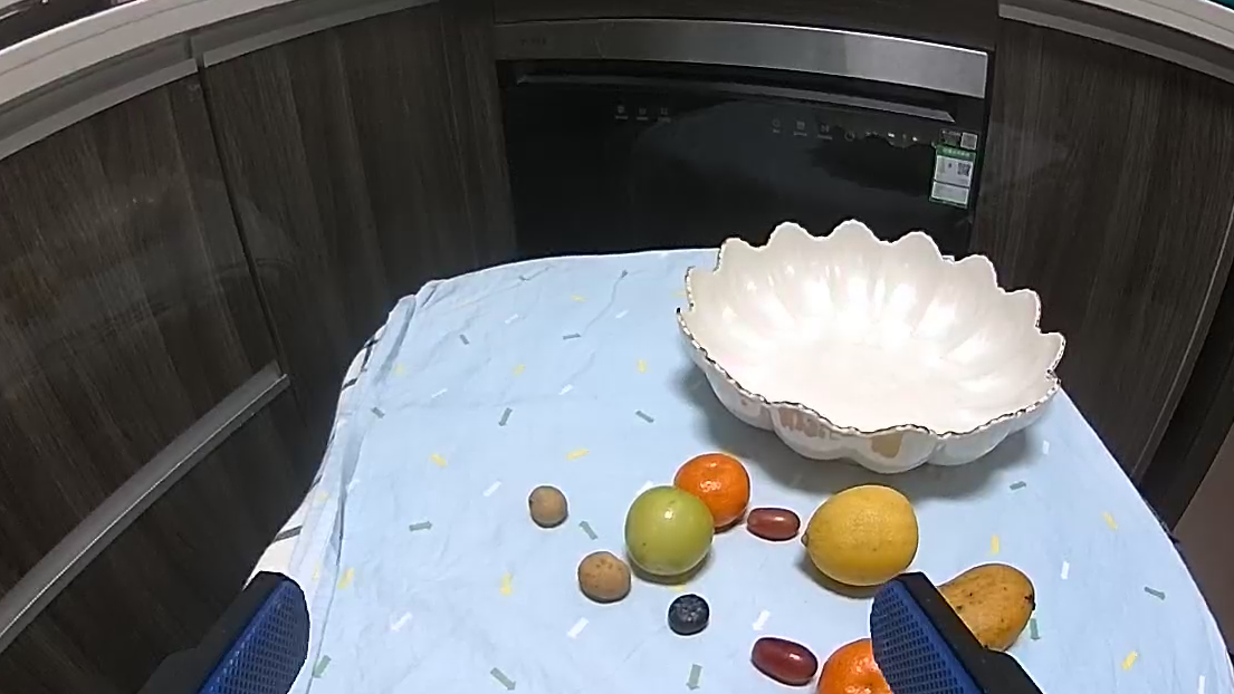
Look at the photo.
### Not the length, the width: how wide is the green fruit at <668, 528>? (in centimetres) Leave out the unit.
4.6

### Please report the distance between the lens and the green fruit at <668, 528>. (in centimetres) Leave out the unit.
35.1

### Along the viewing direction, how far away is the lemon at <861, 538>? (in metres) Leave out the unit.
0.325

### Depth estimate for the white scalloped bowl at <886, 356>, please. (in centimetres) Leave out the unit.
51.1

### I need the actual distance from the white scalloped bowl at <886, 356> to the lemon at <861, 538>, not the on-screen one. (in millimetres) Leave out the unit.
233

